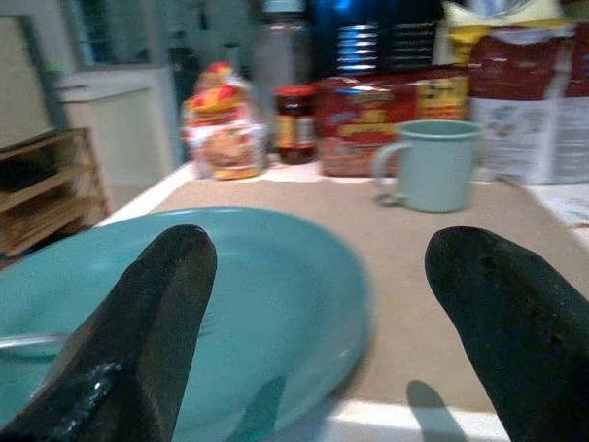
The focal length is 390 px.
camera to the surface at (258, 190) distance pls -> 479 mm
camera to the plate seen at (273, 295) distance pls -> 259 mm
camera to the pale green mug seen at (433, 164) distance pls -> 376 mm
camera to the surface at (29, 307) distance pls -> 242 mm
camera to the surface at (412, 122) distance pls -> 426 mm
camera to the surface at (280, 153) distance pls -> 574 mm
